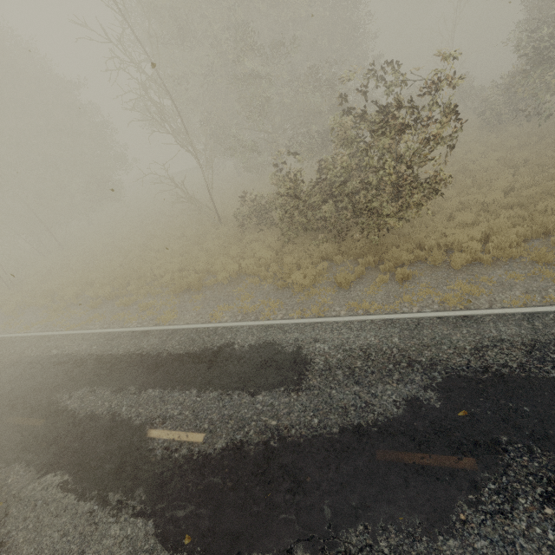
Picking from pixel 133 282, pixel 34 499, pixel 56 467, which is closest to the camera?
pixel 34 499

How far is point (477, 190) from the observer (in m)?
12.5

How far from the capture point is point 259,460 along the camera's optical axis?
17.3 feet

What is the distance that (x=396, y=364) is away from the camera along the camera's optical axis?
6230mm

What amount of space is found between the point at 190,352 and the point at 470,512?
7.04 metres

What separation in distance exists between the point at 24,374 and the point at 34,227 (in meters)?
17.6

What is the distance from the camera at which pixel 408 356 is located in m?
6.33

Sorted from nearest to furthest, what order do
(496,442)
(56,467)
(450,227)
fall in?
(496,442) < (56,467) < (450,227)

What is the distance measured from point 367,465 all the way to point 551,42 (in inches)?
790

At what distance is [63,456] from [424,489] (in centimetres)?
759

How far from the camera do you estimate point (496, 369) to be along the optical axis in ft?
18.2

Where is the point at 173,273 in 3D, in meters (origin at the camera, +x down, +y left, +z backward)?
(-0.19, 5.11, -13.67)

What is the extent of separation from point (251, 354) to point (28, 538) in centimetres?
543

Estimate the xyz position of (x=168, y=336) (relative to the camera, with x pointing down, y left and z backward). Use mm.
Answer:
(1979, 3680, -9383)

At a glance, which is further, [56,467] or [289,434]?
[56,467]

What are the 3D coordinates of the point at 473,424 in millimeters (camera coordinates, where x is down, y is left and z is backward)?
(2568, -3416, -4848)

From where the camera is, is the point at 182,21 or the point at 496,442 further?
the point at 182,21

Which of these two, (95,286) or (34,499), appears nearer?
(34,499)

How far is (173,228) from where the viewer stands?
754 inches

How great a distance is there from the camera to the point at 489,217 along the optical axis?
35.2 feet

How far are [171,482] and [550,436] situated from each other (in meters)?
6.62

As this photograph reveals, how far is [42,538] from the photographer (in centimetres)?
514

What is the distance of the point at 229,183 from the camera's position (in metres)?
27.3
